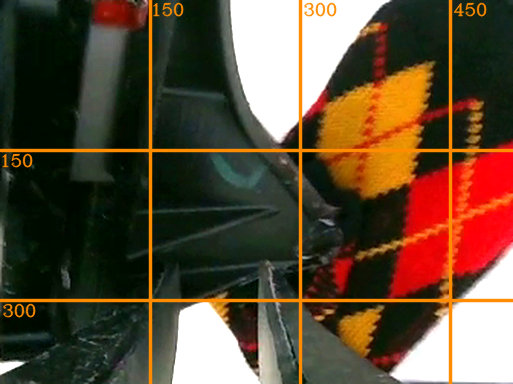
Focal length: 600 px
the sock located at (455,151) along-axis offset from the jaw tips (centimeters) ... 4.7
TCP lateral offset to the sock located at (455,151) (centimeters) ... 7.0 to the right
